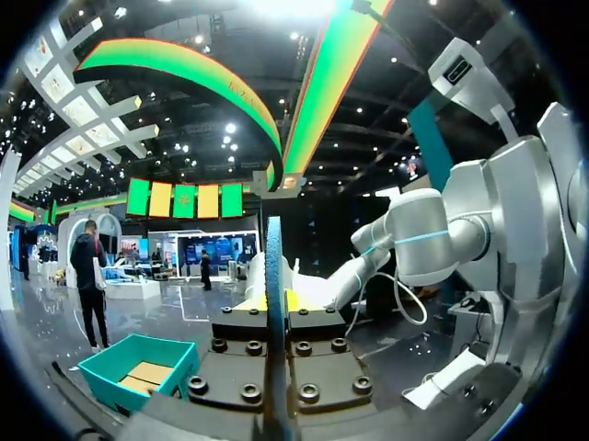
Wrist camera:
(1) Judging from the image, how far is the spot at pixel (167, 159) from the spot at pixel (384, 109)?
[a] 4.19 m
[b] 7.44 m
[c] 23.45 m
[d] 13.21 m
Solution: b
(2) Quick check: how far is the spot at pixel (222, 100) from the spot at pixel (379, 73)?
[a] 5.96 m
[b] 9.26 m
[c] 2.47 m
[d] 3.83 m
Solution: d
(3) In terms of distance to the camera, which is greater: the spot at pixel (120, 196) or the spot at pixel (384, 109)?
[a] the spot at pixel (120, 196)
[b] the spot at pixel (384, 109)
Solution: a
(4) Which is nearer to us in this shot, the spot at pixel (136, 248) or the spot at pixel (222, 100)?
[a] the spot at pixel (136, 248)
[b] the spot at pixel (222, 100)
Solution: b
(5) Okay, the spot at pixel (379, 73) versus the spot at pixel (167, 159): which one's closer to the camera?
[a] the spot at pixel (167, 159)
[b] the spot at pixel (379, 73)
Solution: b
(6) Find the distance between the spot at pixel (154, 246) and the camera.
[a] 2.84 m
[b] 5.91 m
[c] 1.97 m
[d] 4.10 m
Solution: b
